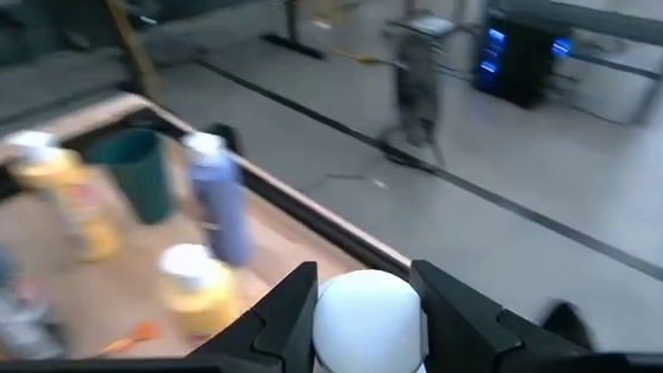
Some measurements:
- Destination is the white cap at (367, 334). Moving the small purple bottle at (212, 171) there: closer to the camera or farther from the camera?
= closer
- Should the white cap at (367, 334) go down or up in the frame in order to reach the small purple bottle at (212, 171)?
= up
- To bring the small purple bottle at (212, 171) to the white cap at (367, 334), should the robot move it toward the left or the right side of the image?
= right
- Is the width of the small purple bottle at (212, 171) shorter than 70 mm?
= Yes
